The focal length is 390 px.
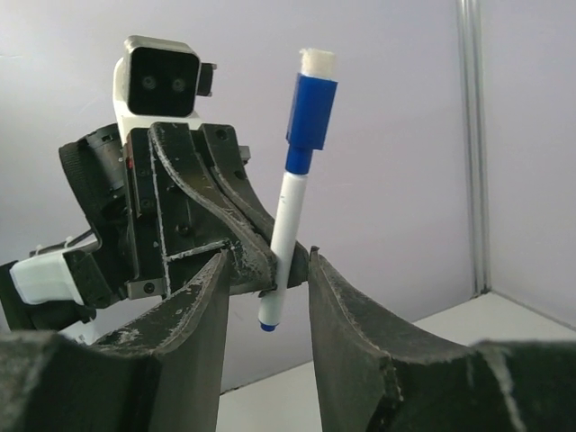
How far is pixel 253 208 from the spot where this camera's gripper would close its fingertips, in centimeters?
4.2

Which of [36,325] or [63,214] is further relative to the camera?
[63,214]

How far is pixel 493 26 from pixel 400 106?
234 millimetres

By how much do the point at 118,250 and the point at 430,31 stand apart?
30.43 inches

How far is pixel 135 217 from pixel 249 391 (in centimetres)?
63.0

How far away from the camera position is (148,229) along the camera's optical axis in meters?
0.213

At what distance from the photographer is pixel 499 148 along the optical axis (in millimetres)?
847

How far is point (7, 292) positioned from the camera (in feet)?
1.462

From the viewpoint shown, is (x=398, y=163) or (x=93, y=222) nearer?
(x=93, y=222)

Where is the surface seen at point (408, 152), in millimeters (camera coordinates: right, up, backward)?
(258, 137, -848)

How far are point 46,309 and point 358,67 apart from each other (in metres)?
0.668

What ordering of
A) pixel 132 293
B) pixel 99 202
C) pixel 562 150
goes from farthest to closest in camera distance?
1. pixel 562 150
2. pixel 99 202
3. pixel 132 293

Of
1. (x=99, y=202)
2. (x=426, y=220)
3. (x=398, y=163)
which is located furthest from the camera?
(x=426, y=220)

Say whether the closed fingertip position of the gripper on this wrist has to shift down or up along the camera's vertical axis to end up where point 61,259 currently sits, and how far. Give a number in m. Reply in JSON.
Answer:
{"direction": "down", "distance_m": 0.023}

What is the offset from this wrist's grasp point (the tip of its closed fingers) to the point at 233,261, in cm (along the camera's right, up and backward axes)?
(-1.7, -0.3, -1.9)

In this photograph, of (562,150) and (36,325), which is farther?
(562,150)

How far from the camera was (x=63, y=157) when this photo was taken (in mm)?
280

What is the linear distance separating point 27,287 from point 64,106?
32.6 cm

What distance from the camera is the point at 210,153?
21.6 cm

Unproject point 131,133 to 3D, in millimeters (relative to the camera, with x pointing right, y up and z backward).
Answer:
(-86, 45, -209)

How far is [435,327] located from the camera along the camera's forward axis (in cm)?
84.3

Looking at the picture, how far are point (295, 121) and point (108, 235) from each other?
0.226 m

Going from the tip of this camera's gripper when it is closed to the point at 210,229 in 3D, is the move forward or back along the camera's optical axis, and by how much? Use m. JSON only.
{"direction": "forward", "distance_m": 0.039}

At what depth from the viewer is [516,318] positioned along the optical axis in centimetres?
82.8

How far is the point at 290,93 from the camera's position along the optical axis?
28.93 inches

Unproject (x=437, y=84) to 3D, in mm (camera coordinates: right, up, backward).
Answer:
(318, 281, -835)

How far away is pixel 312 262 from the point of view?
0.132 metres
